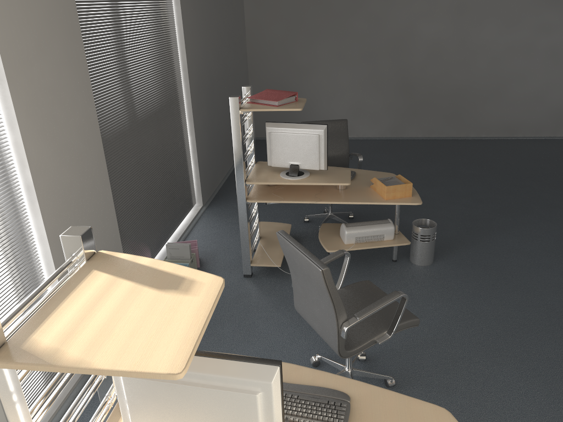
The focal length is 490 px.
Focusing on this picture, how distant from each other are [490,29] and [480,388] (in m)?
6.12

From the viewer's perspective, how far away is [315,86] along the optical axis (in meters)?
8.02

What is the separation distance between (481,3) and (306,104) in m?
3.01

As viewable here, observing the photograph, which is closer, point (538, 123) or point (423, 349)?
point (423, 349)

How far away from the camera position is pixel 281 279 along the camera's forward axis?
4217 millimetres

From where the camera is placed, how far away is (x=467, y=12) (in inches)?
287

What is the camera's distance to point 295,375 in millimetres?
2100

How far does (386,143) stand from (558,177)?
8.60 ft

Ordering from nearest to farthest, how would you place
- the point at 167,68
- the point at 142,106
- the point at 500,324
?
the point at 500,324 < the point at 142,106 < the point at 167,68

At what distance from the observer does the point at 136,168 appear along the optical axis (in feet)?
13.3

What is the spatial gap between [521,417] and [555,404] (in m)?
0.25

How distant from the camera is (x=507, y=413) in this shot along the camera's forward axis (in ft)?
9.14

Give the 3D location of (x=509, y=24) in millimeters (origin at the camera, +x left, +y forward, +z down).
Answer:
(-3411, 7279, -2787)

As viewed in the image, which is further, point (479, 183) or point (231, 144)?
point (231, 144)

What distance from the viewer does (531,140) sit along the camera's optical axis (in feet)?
25.5

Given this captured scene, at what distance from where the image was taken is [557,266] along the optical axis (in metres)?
4.23

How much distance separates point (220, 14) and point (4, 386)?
19.4 ft

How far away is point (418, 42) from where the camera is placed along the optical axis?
7.54 meters

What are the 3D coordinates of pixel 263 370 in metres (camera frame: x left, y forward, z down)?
(0.05, 1.33, 0.44)

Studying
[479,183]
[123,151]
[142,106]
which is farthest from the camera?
[479,183]

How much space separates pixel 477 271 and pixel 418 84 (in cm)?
443

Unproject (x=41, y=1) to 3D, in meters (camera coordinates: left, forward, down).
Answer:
(1.31, 2.67, -1.15)

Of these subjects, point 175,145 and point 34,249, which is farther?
point 175,145
